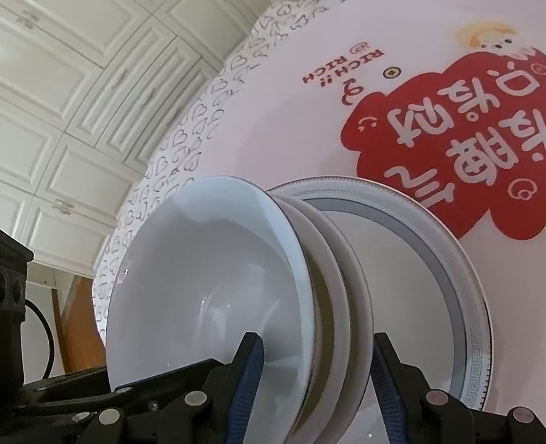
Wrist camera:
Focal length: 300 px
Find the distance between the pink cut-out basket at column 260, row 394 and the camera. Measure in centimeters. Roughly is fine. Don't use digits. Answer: pink cut-out basket not visible
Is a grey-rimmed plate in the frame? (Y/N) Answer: Y
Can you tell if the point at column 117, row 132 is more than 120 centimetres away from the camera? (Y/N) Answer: Y
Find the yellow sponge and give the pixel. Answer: yellow sponge not visible
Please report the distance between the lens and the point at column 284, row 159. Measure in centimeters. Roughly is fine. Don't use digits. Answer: twenty-six centimetres
